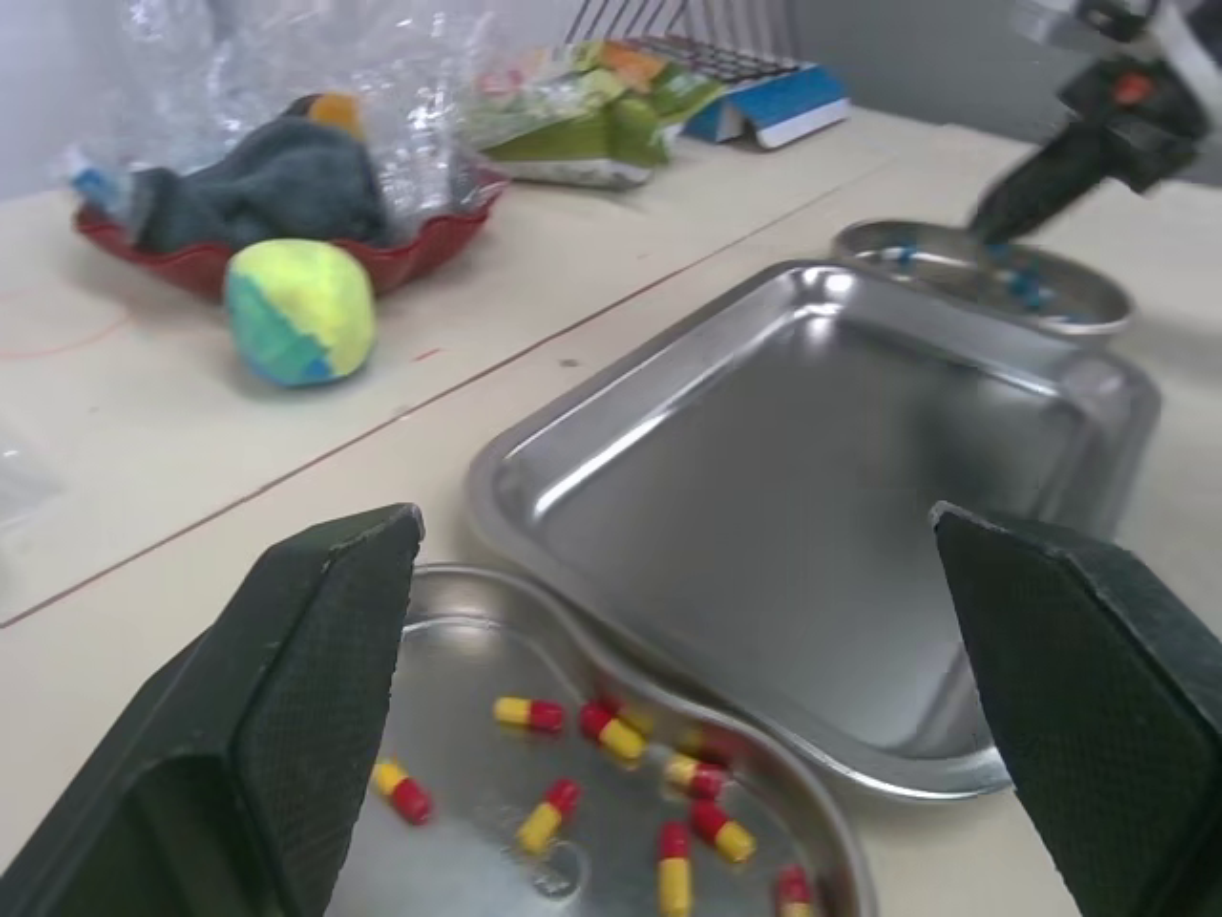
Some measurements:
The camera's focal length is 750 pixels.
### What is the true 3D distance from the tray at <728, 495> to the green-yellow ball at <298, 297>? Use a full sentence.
The vector from the tray at <728, 495> to the green-yellow ball at <298, 297> has a length of 20.4 cm.

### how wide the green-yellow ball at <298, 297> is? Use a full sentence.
To fit around the green-yellow ball at <298, 297>, the fingers should spread 6.1 cm.

